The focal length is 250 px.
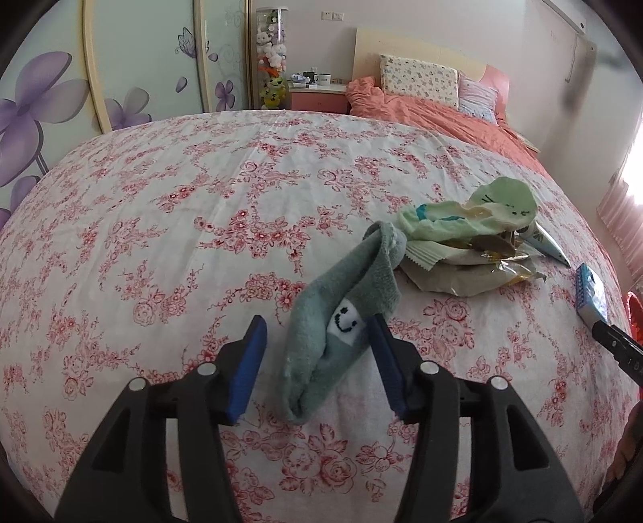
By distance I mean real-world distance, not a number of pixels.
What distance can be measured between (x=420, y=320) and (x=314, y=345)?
6.9 centimetres

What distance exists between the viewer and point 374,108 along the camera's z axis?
1.172 meters

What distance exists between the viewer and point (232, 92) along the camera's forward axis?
149.4 cm

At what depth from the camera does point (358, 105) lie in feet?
4.076

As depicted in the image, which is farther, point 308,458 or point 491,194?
point 491,194

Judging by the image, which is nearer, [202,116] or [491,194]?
[491,194]

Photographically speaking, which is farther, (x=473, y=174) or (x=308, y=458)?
(x=473, y=174)

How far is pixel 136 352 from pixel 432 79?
2239 mm

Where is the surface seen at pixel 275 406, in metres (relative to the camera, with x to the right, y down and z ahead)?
(-0.021, 0.069, 0.104)

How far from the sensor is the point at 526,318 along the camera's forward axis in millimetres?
138

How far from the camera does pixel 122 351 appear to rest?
0.360 ft

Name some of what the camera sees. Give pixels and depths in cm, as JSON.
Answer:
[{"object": "pale green sock", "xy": [494, 205], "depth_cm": 17.1}, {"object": "wrinkly white tablecloth", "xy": [160, 241], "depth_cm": 16.3}]

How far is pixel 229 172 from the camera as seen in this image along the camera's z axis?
222 mm

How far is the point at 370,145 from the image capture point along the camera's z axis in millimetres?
277

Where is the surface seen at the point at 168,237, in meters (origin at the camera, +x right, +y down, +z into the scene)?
(-0.117, -0.019, 0.166)

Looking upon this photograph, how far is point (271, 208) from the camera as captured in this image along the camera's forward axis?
190 millimetres

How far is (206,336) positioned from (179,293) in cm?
3.6

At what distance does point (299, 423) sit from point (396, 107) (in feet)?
5.401
